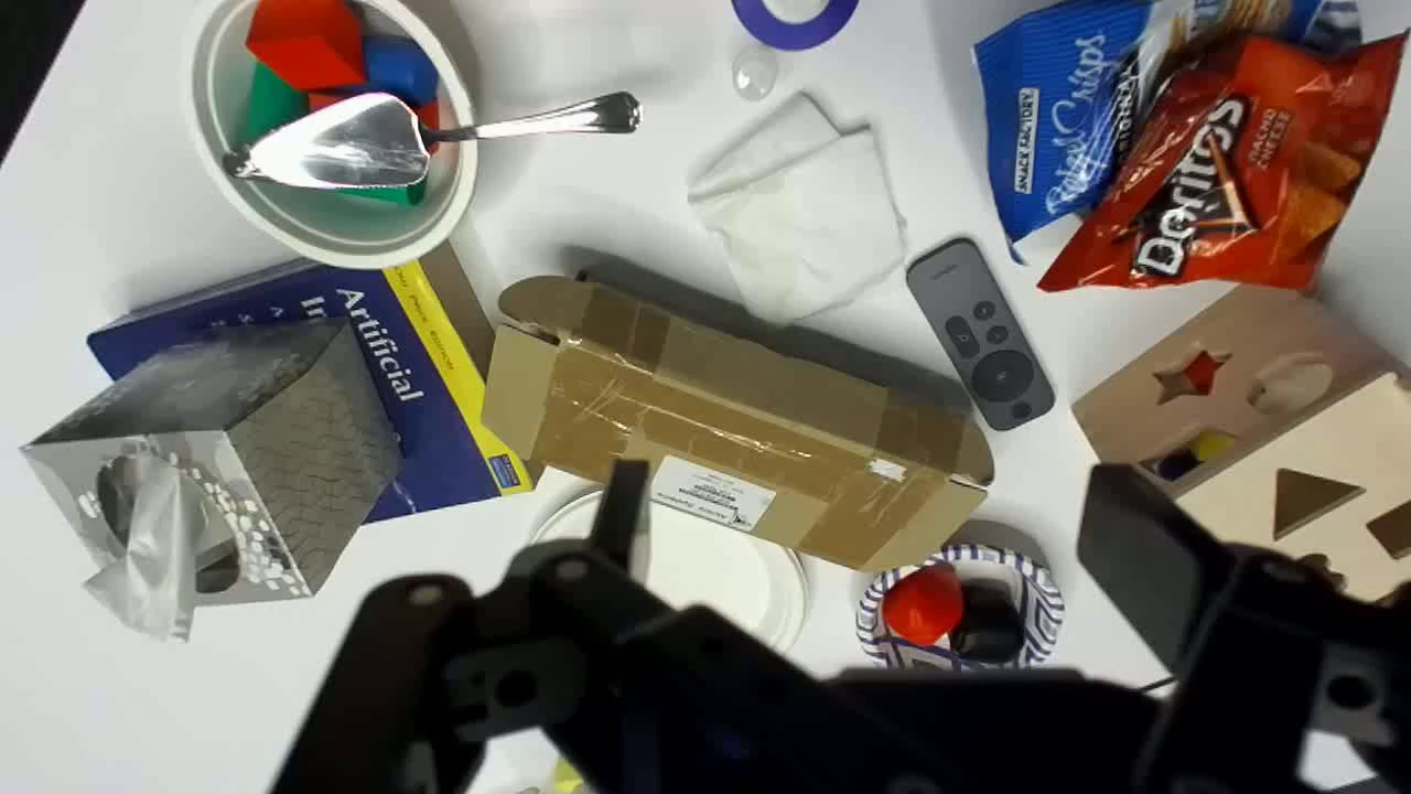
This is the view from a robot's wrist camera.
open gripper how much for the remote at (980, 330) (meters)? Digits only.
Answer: 0.046
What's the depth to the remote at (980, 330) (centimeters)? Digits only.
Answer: 50.8
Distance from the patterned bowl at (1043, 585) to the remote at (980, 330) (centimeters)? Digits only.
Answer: 20.2
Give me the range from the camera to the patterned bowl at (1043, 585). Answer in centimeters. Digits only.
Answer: 58.0
